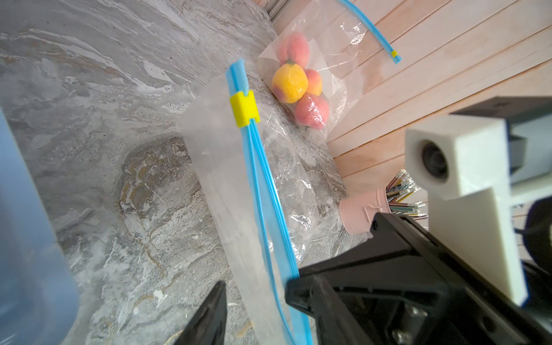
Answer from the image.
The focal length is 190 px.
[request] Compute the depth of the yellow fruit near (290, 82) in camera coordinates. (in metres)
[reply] 0.385 metres or so.
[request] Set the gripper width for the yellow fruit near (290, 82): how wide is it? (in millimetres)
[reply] Approximately 73 millimetres.
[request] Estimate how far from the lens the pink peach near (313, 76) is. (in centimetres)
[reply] It's 42.5 centimetres away.
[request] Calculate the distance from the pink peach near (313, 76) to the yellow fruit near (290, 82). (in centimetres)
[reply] Roughly 7.4 centimetres in a straight line.
